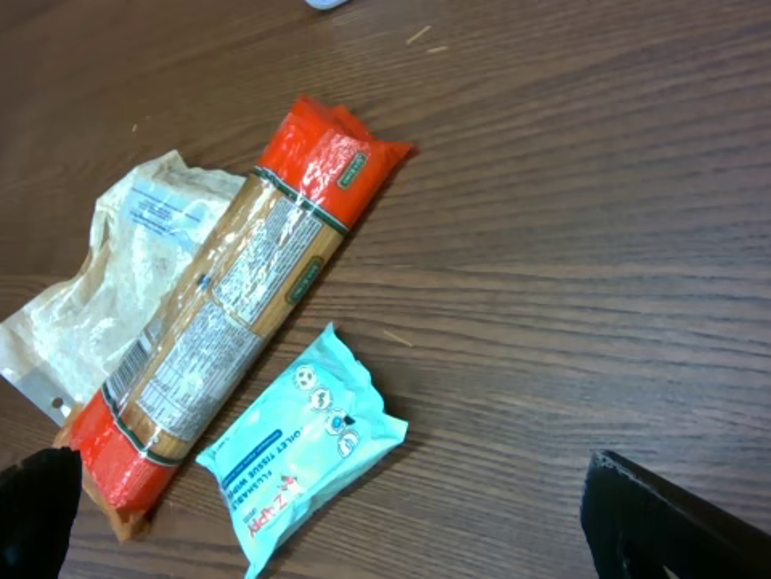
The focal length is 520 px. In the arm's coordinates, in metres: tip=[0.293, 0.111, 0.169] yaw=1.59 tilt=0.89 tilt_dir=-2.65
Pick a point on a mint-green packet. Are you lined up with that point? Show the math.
Mint-green packet: at (312, 433)
Where the gripper would land if lowered vertically: (516, 473)
Gap right in the image ≈ -0.097 m
Gap up in the image ≈ 0.020 m
Image right, in the arm's axes = (cos(yaw), sin(yaw)) = (cos(1.59), sin(1.59)) = (-0.019, 1.000)
Image up, in the arm's axes = (-sin(yaw), cos(yaw)) = (-1.000, -0.019)
Move = gap right · image right + gap up · image up = -0.097 · (-0.019, 1.000) + 0.020 · (-1.000, -0.019) = (-0.018, -0.097) m
Target = tip + move = (0.293, 0.111) + (-0.018, -0.097) = (0.275, 0.014) m
Length of the move = √((-0.018)² + (-0.097)²) = 0.099 m
Lined up (within 0.02 m)? 0.099 ≥ 0.02, so no
